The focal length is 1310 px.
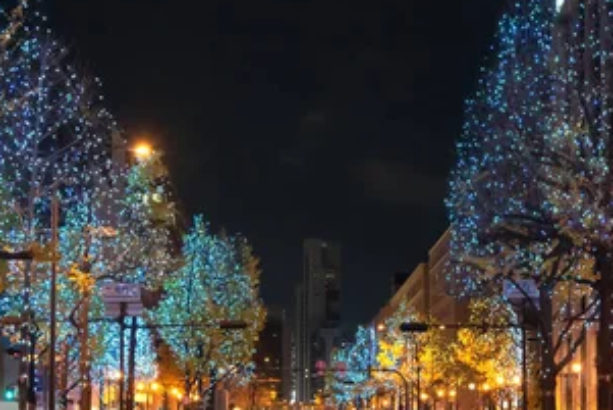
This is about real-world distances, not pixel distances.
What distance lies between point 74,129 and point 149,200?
10.2 m

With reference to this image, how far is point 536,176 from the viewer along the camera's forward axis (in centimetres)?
4092

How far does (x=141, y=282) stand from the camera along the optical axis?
56.3 meters

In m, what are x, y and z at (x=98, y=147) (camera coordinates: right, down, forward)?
(-8.29, -2.28, 52.34)

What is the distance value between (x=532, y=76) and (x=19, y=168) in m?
17.6

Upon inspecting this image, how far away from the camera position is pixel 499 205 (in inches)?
1746

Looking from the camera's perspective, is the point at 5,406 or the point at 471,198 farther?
the point at 5,406

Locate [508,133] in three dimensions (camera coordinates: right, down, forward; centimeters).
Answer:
(646, -229, 4201)

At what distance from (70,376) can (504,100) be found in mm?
34712

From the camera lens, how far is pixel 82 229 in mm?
50621

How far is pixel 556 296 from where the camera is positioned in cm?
5567

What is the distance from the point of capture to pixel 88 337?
175 ft

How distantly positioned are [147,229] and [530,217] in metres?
20.9

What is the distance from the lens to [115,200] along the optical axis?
51931 mm

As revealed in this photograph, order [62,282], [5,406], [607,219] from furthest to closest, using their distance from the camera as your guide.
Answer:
[5,406] → [62,282] → [607,219]

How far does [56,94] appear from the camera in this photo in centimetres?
4619

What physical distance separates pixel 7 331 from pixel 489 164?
2086cm

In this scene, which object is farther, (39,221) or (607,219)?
(39,221)

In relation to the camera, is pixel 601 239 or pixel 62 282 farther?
pixel 62 282

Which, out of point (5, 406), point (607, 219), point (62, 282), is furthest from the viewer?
point (5, 406)

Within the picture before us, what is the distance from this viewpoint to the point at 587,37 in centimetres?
4328

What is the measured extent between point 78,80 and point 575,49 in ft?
57.0

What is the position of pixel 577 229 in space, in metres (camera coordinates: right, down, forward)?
(8.48, 0.76, 41.13)
